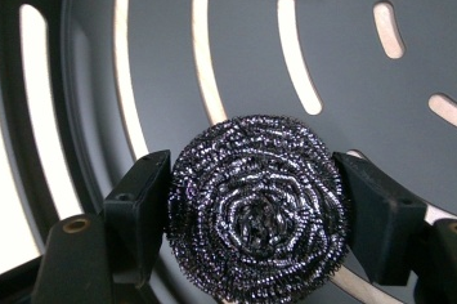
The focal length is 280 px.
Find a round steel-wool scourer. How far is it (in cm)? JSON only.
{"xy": [258, 229], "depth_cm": 6.6}
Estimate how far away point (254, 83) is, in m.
0.125
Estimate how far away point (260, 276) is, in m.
0.068
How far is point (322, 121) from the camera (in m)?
0.119
